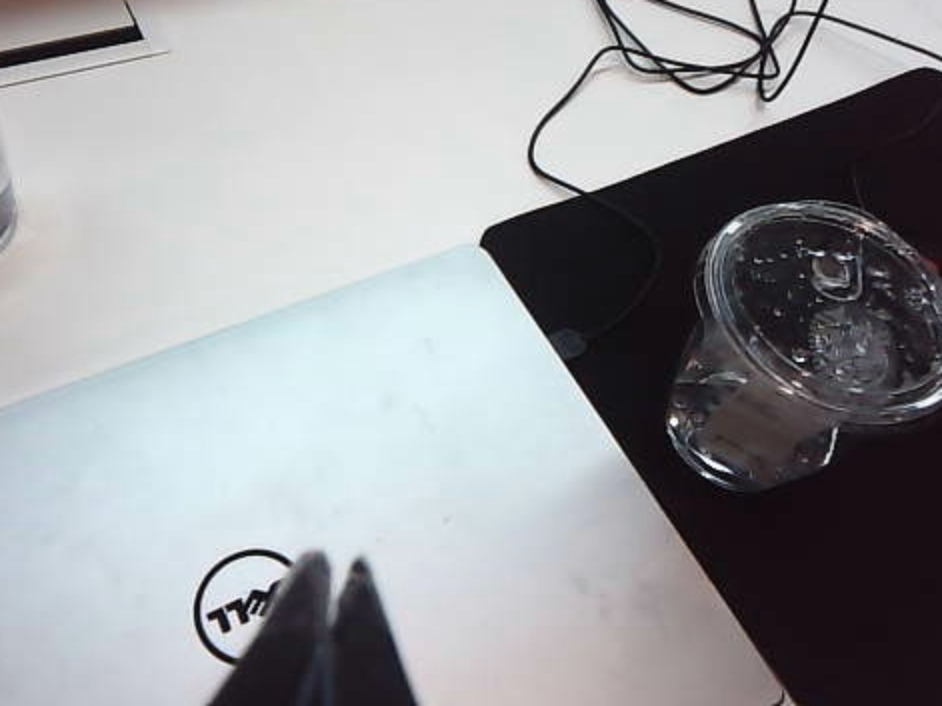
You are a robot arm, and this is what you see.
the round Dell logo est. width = 2.6 centimetres
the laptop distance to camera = 33.8 centimetres
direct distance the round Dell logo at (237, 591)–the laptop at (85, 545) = 5.9 centimetres
